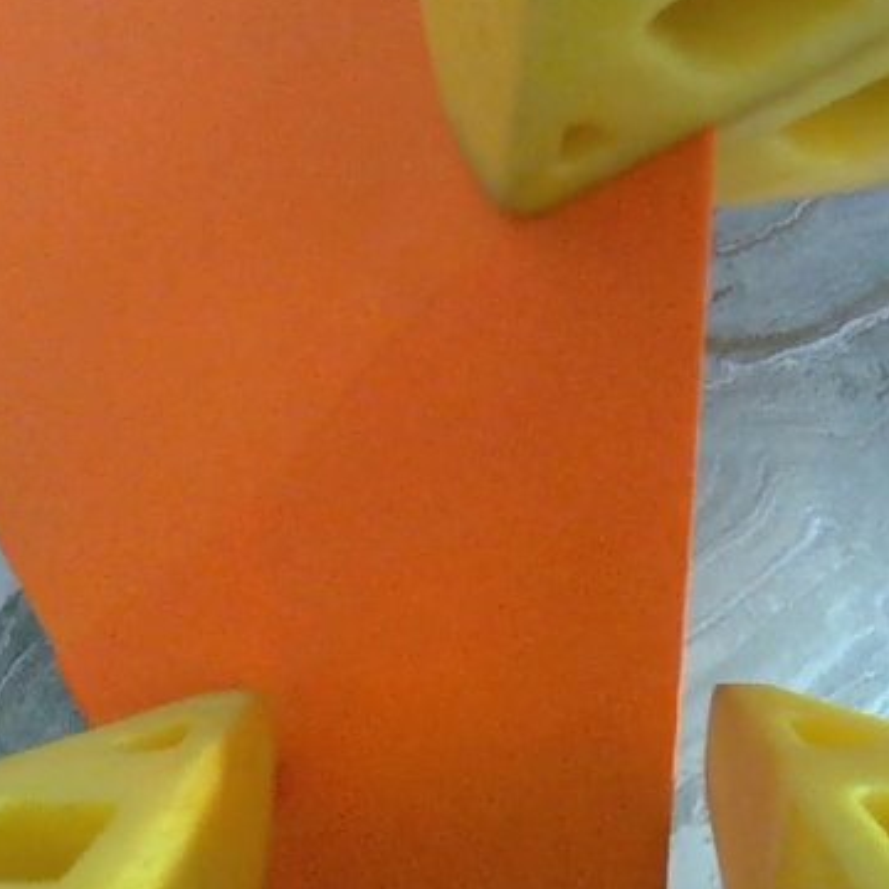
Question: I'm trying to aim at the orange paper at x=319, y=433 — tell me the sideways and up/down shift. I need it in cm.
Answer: 1.7 cm to the left / 2.5 cm up

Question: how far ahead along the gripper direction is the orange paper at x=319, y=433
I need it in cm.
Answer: 1.6 cm

